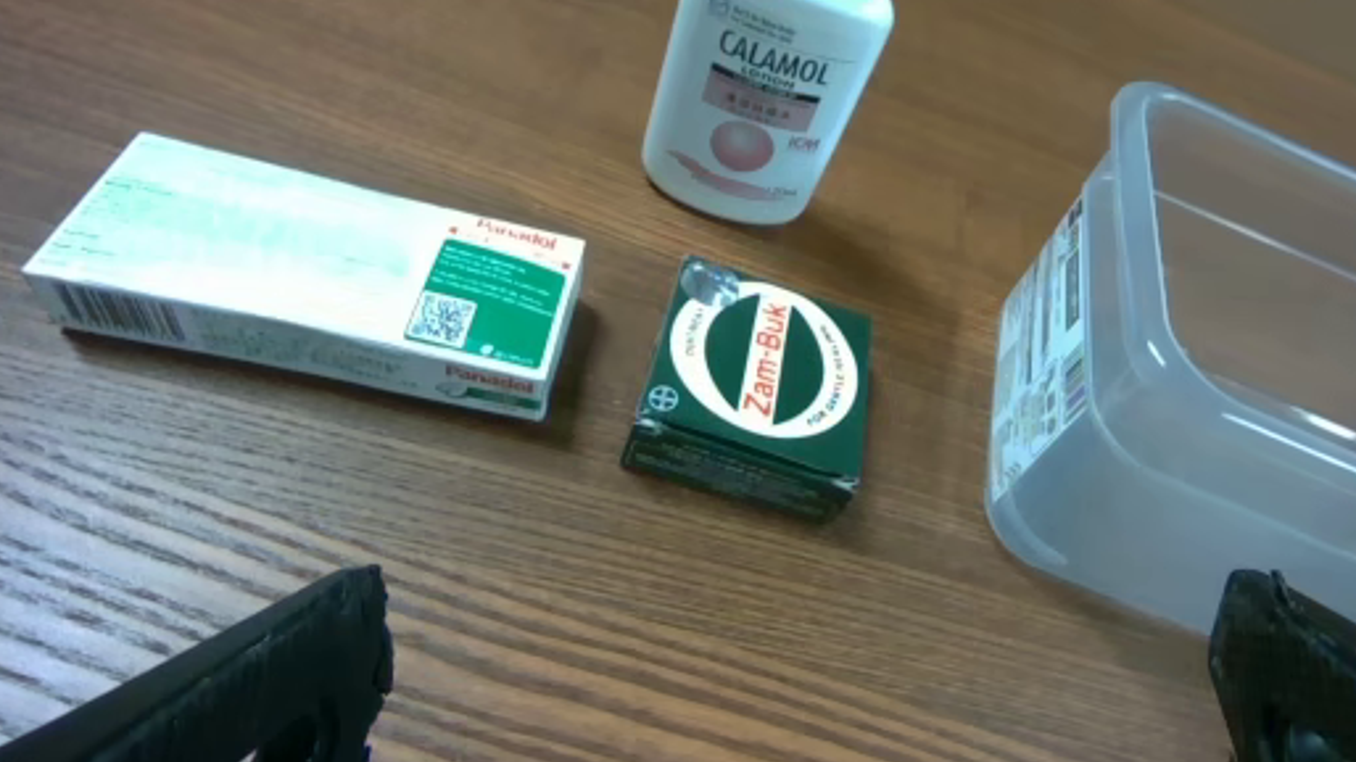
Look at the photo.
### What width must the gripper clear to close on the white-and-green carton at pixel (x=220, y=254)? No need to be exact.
Roughly 5 cm.

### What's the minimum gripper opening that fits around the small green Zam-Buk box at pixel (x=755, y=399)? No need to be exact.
I'd say 6 cm.

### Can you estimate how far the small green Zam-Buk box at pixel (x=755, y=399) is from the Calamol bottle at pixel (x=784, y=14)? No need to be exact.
Straight line: 11 cm.

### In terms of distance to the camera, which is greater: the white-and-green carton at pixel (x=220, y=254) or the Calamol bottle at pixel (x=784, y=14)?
the Calamol bottle

